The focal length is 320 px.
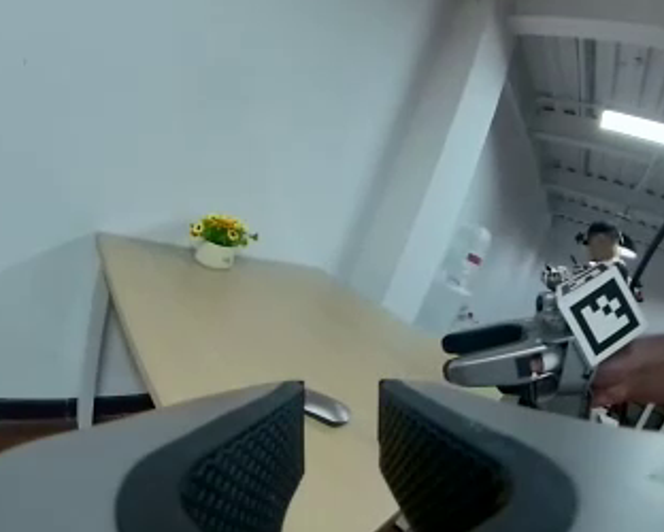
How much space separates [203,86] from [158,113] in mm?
167

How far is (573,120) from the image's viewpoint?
279.1cm

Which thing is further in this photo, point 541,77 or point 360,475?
point 541,77

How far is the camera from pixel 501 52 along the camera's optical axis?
1.582 m

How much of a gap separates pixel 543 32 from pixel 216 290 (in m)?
2.337

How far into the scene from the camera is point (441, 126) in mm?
1552

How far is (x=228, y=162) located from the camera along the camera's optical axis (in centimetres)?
105.8

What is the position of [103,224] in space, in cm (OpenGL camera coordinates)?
(-68.6, 11.2, -84.6)

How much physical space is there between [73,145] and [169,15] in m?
0.455

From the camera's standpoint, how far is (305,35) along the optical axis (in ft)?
3.354

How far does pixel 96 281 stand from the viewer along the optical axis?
876mm

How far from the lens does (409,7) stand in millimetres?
1281

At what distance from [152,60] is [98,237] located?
531mm

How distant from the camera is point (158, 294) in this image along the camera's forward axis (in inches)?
26.92

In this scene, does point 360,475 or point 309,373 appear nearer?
point 360,475

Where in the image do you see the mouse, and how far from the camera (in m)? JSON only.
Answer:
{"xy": [324, 413], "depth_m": 0.504}

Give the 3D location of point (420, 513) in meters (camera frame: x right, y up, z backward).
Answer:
(0.029, -0.084, -0.093)

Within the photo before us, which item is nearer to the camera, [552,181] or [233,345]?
[233,345]
